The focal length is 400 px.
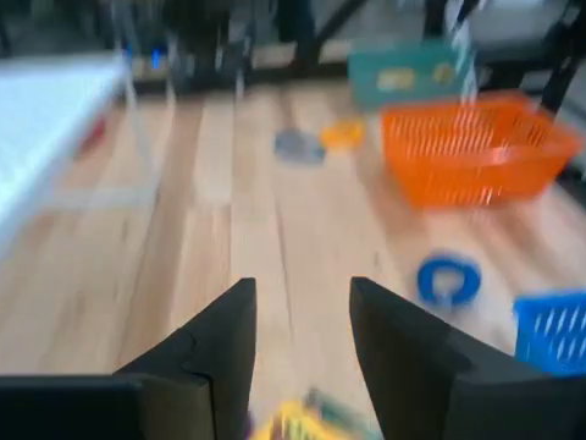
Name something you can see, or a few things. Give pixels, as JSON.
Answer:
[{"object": "box", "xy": [293, 424]}]

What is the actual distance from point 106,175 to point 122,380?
0.469 metres

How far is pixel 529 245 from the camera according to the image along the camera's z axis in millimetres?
339

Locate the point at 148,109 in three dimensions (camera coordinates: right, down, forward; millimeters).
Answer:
(-221, -169, 592)

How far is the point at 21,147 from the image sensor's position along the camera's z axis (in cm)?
21.8

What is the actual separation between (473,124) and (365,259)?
0.219 m

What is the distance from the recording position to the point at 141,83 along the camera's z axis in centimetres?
63.2

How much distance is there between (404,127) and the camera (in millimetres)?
429

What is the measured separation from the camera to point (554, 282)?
0.307 metres

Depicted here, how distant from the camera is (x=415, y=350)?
0.069m

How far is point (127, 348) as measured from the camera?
270 millimetres

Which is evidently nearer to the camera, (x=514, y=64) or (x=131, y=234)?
(x=131, y=234)

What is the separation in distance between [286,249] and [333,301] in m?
0.068

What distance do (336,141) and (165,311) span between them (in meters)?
0.297

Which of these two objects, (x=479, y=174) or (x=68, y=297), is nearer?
(x=68, y=297)

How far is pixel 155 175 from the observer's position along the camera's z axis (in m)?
0.447

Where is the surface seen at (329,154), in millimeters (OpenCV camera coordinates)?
(41, -76, 467)

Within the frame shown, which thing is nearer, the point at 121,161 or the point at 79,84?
the point at 79,84
